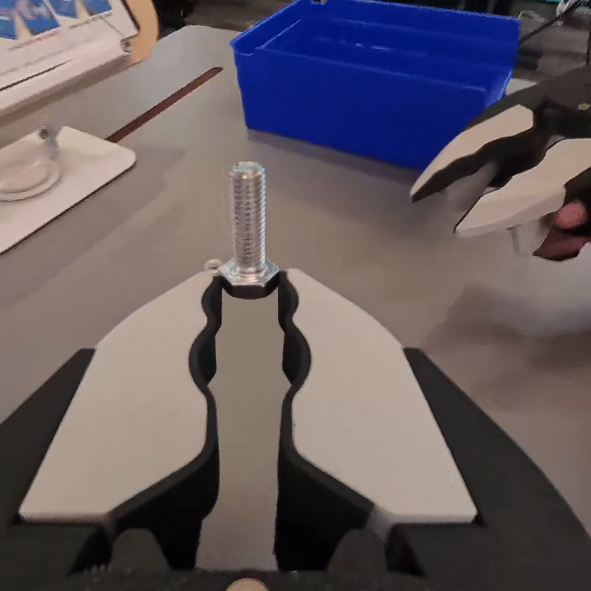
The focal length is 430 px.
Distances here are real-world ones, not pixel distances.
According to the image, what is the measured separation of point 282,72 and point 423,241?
24.6cm

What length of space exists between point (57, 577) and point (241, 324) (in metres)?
0.302

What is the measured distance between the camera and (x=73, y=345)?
328mm

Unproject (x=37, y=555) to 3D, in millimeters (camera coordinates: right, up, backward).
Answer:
(-35, -35, -53)

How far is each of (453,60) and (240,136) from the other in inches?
11.70

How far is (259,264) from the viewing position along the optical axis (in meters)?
0.127

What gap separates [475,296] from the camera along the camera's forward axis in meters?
0.385

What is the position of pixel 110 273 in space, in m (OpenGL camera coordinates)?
(-0.173, 0.020, -0.383)

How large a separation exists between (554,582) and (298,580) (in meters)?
0.033

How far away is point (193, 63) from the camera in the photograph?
71.3cm

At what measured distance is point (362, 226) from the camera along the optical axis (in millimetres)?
444

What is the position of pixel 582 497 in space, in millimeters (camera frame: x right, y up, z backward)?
(172, -123, -277)

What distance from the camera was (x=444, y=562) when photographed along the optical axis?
0.191ft

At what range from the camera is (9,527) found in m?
0.056

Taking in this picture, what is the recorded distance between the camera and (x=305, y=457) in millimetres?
71

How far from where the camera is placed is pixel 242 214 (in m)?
0.116
